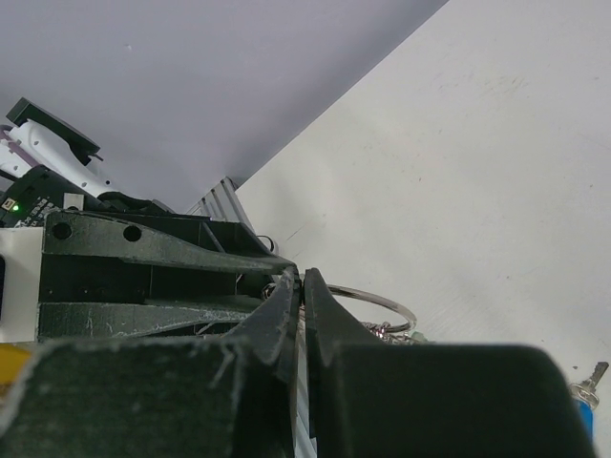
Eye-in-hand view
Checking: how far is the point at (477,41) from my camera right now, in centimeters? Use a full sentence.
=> The range from the camera to the point at (477,41) is 62.7 centimeters.
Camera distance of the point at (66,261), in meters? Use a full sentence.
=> The distance from the camera to the point at (66,261) is 0.184 meters.
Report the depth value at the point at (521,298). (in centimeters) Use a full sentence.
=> Looking through the camera, the point at (521,298) is about 41.7 centimeters away.
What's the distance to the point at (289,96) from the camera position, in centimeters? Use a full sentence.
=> The point at (289,96) has a depth from the camera of 77.5 centimeters.
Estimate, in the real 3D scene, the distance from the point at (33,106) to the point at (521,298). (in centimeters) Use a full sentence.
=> The segment joining the point at (33,106) and the point at (521,298) has a length of 59.8 centimeters.
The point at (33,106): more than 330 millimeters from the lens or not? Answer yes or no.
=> Yes
